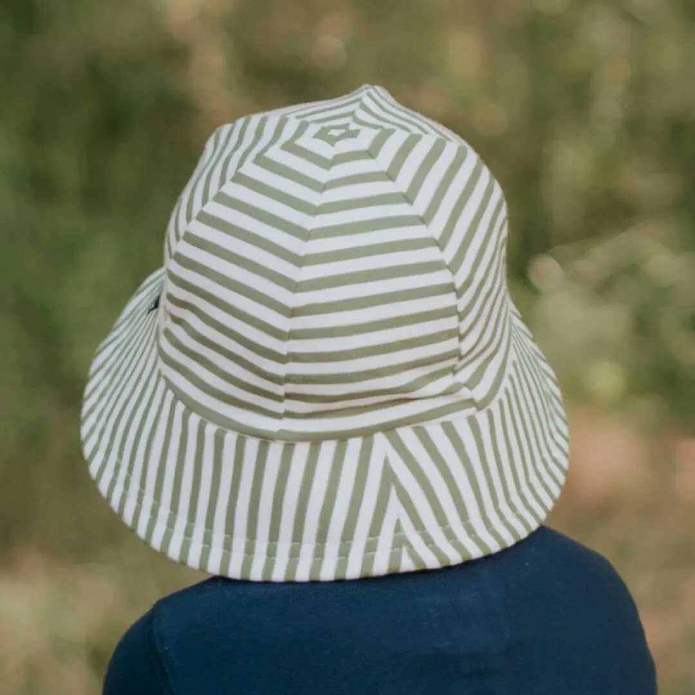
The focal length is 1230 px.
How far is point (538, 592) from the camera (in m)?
0.63
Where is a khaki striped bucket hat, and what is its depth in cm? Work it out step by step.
Pixel: (328, 359)
Edge pixels: (279, 578), (387, 92)
Size in the image = √((387 - 279)² + (578 - 92)²) = 498 px
Physical size ≈ 24.4 cm
Distance from the camera = focal length × physical size / size in the image = 1230 × 24.4 / 498 = 60.3 cm
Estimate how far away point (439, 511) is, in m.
0.61
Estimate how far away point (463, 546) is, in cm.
61.1
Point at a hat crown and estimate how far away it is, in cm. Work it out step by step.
Pixel: (337, 275)
Edge pixels: (159, 355), (501, 194)
Size in the image = √((501 - 159)² + (355 - 194)²) = 378 px
Physical size ≈ 18.3 cm
Distance from the camera = focal length × physical size / size in the image = 1230 × 18.3 / 378 = 59.5 cm
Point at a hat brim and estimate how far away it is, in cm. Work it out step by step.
Pixel: (324, 477)
Edge pixels: (85, 453), (561, 488)
Size in the image = √((561 - 85)² + (488 - 453)²) = 477 px
Physical size ≈ 23.9 cm
Distance from the camera = focal length × physical size / size in the image = 1230 × 23.9 / 477 = 61.6 cm
